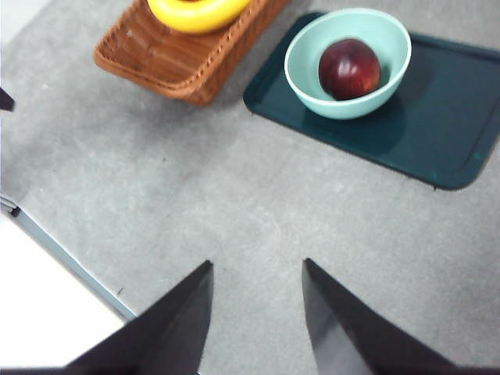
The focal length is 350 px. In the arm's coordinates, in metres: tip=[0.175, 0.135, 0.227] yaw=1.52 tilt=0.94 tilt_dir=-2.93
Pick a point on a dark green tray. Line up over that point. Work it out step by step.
Dark green tray: pixel (434, 133)
Going straight down, the gripper lands at: (337, 342)
Gap right in the image ≈ 0.114 m
Gap up in the image ≈ 0.184 m
Image right, in the arm's axes = (cos(yaw), sin(yaw)) = (cos(1.52), sin(1.52)) = (0.051, 0.999)
Image up, in the arm's axes = (-sin(yaw), cos(yaw)) = (-0.999, 0.051)
Move = gap right × image right + gap up × image up = 0.114 × (0.051, 0.999) + 0.184 × (-0.999, 0.051) = (-0.178, 0.123) m
New position = tip + move = (0.175, 0.135) + (-0.178, 0.123) = (-0.003, 0.258) m
Distance to move = √((-0.178)² + 0.123²) = 0.216 m
Lined up already (within 0.02 m)? 0.216 ≥ 0.02, so no
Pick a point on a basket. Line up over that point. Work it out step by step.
Basket: pixel (184, 66)
Going straight down, the gripper lands at: (337, 342)
Gap right in the image ≈ -0.165 m
Gap up in the image ≈ 0.349 m
Image right, in the arm's axes = (cos(yaw), sin(yaw)) = (cos(1.52), sin(1.52)) = (0.051, 0.999)
Image up, in the arm's axes = (-sin(yaw), cos(yaw)) = (-0.999, 0.051)
Move = gap right × image right + gap up × image up = -0.165 × (0.051, 0.999) + 0.349 × (-0.999, 0.051) = (-0.357, -0.147) m
New position = tip + move = (0.175, 0.135) + (-0.357, -0.147) = (-0.182, -0.012) m
Distance to move = √((-0.357)² + (-0.147)²) = 0.386 m
Lined up already (within 0.02 m)? 0.386 ≥ 0.02, so no
